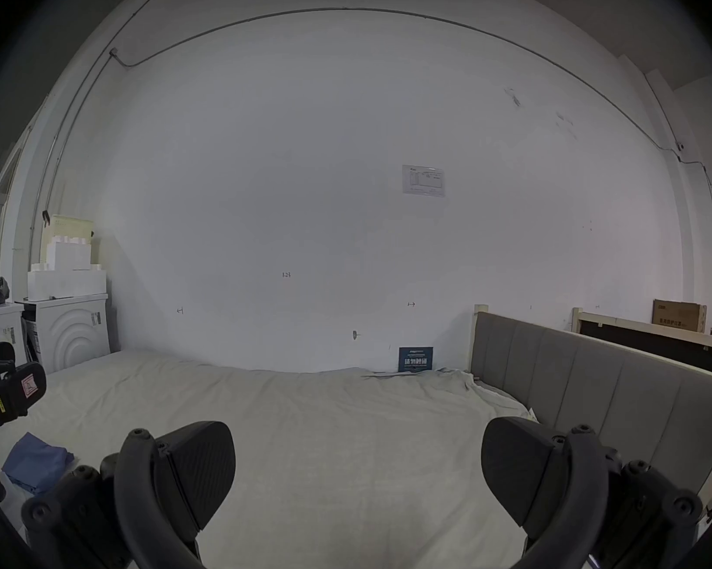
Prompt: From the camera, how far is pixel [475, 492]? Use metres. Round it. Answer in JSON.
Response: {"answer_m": 0.34}

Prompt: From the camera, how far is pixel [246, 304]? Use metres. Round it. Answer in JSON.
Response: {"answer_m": 1.16}

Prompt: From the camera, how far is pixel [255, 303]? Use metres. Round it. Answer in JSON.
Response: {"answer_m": 1.17}

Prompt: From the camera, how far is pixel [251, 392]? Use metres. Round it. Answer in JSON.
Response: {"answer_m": 0.83}

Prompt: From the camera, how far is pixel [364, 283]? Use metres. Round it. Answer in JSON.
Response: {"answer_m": 1.18}

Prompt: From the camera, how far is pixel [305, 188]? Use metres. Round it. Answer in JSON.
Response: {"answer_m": 1.17}

